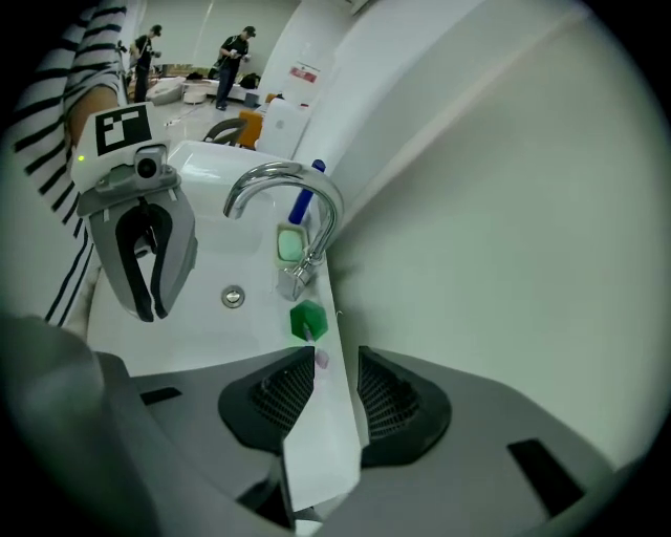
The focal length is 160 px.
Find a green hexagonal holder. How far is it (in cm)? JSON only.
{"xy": [308, 320], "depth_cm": 24.7}
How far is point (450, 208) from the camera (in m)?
0.26
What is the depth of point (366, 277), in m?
0.45
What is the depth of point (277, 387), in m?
0.07
